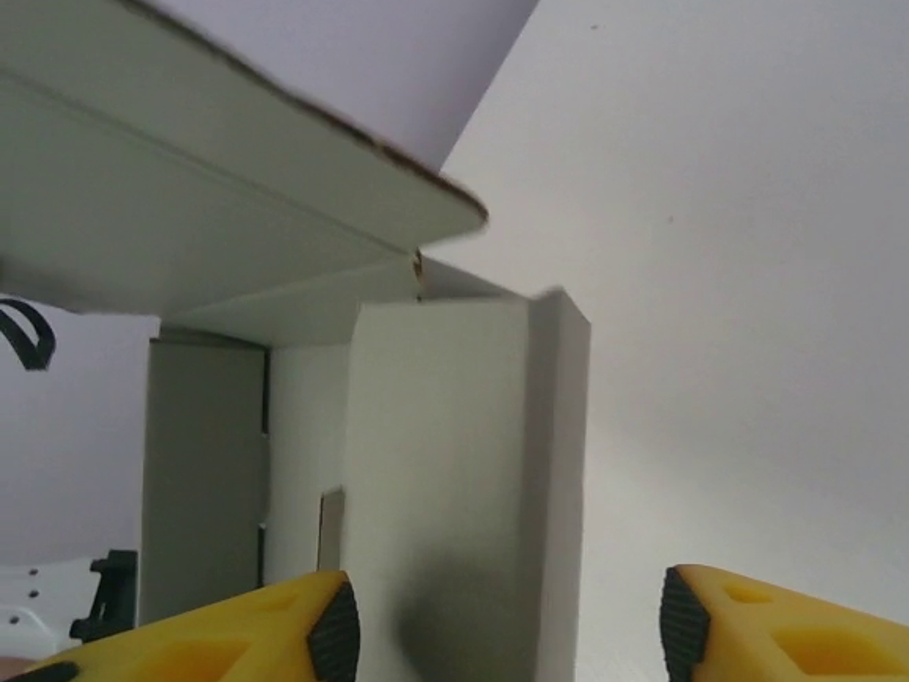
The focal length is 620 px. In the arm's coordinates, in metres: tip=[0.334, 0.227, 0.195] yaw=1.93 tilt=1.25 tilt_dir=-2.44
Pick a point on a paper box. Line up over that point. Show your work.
Paper box: pixel (464, 509)
Where the gripper would land: (512, 598)
Error right in the picture ≈ -0.001 m
Error up in the picture ≈ 0.012 m
Picture right, in the arm's axes = (cos(yaw), sin(yaw)) = (cos(1.93), sin(1.93)) = (-0.352, 0.936)
Picture up, in the arm's axes = (-sin(yaw), cos(yaw)) = (-0.936, -0.352)
Move = error right * picture right + error up * picture up = -0.001 * (-0.352, 0.936) + 0.012 * (-0.936, -0.352) = (-0.011, -0.005) m
New position = tip + move = (0.334, 0.227) + (-0.011, -0.005) = (0.323, 0.222) m
Distance to move = sqrt((-0.011)^2 + (-0.005)^2) = 0.012 m
Lined up already (within 0.02 m)? 0.012 < 0.02, so yes
